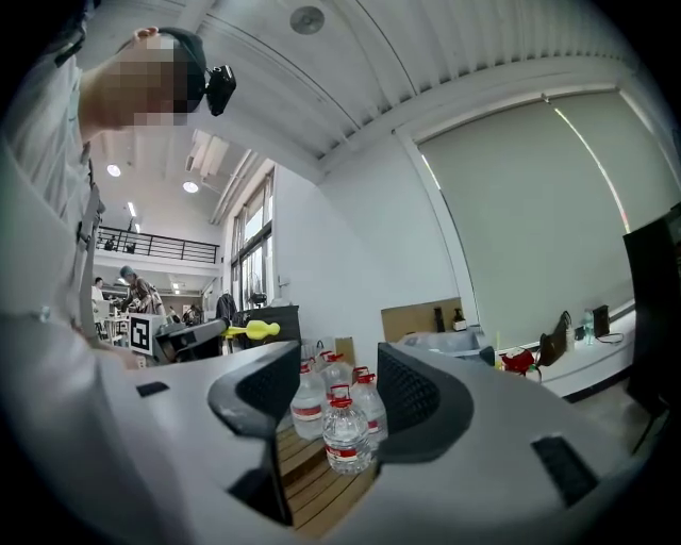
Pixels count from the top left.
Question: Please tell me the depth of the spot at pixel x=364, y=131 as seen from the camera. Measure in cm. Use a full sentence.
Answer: In camera coordinates, the spot at pixel x=364, y=131 has a depth of 145 cm.

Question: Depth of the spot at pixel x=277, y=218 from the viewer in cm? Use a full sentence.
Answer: The z-distance from the camera to the spot at pixel x=277, y=218 is 256 cm.

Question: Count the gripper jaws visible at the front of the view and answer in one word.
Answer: Two

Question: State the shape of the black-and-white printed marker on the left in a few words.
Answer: Square

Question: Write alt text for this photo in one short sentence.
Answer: A gripper's dark jaws are open around clear plastic bottles with red caps in a bright indoor space.

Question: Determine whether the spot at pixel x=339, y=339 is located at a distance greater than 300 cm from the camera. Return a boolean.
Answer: False

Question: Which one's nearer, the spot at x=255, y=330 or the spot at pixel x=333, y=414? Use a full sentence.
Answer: Comparing the spot at x=255, y=330 and the spot at pixel x=333, y=414, the smaller distance from the camera belongs to the spot at x=255, y=330.

